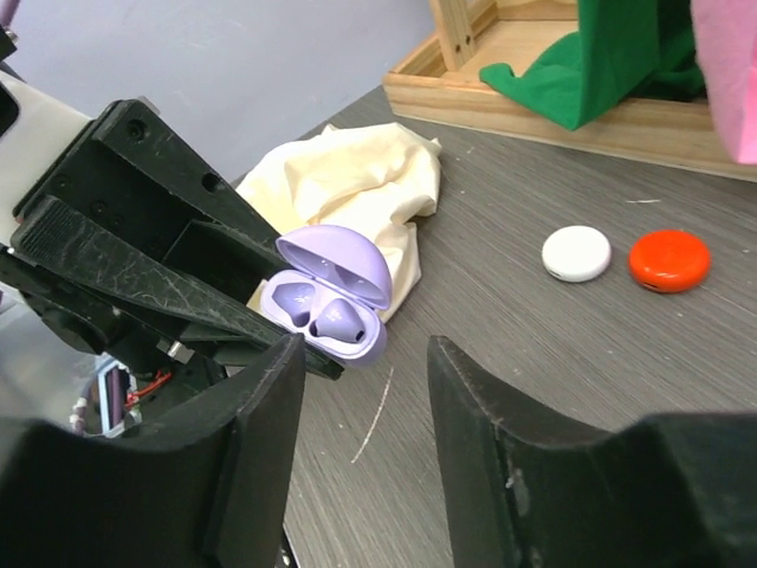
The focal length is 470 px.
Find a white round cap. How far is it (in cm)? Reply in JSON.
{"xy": [576, 253], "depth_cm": 34.8}
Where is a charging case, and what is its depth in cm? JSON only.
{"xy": [337, 265], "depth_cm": 15.4}
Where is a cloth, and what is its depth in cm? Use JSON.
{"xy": [363, 180], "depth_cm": 44.1}
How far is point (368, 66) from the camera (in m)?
0.701
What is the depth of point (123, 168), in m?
0.181
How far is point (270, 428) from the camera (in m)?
0.102
